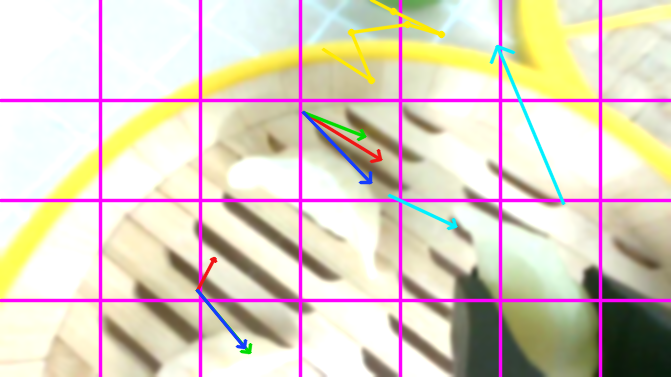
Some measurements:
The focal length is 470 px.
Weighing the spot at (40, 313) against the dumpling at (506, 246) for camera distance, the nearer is the dumpling at (506, 246).
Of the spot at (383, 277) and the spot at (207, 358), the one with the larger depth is the spot at (383, 277).
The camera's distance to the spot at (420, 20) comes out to 24.3 cm.
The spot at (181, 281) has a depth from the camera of 18.6 cm.
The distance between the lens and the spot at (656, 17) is 23.7 cm.
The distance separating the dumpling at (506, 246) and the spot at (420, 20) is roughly 15.2 cm.
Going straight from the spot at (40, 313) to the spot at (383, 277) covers 12.6 cm.
